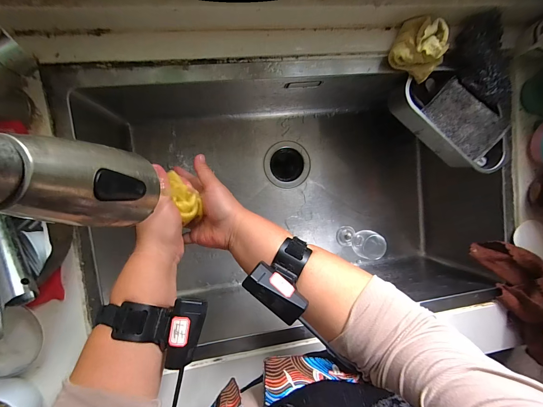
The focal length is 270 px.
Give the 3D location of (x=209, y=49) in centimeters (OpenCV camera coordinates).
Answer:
(-8.9, -22.0, 38.9)

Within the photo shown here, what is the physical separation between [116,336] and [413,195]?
68.1 centimetres

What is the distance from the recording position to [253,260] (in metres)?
0.335

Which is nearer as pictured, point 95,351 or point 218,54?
point 95,351

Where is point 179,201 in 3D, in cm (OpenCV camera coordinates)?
(-12.0, -0.3, 35.6)

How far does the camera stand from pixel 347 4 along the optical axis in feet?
1.231

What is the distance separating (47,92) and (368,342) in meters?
0.499

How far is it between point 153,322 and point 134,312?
23 millimetres

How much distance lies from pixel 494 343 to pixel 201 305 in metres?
0.548

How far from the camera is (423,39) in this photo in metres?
0.390

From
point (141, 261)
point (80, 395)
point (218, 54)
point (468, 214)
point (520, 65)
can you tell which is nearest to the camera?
point (80, 395)

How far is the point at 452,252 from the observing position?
637mm

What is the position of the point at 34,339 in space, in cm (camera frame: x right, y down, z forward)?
(-31.8, 18.3, 36.7)

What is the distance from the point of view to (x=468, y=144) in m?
0.471

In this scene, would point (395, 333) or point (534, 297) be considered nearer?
point (395, 333)

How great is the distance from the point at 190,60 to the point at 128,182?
30.3cm

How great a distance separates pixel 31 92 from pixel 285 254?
39.1cm

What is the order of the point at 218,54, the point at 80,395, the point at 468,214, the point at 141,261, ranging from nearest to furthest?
the point at 80,395
the point at 141,261
the point at 218,54
the point at 468,214

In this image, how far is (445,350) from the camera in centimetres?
24.0

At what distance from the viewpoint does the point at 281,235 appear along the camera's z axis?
337 mm

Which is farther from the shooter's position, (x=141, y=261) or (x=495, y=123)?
(x=495, y=123)

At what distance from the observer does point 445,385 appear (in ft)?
0.700

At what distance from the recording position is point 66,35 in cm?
35.7
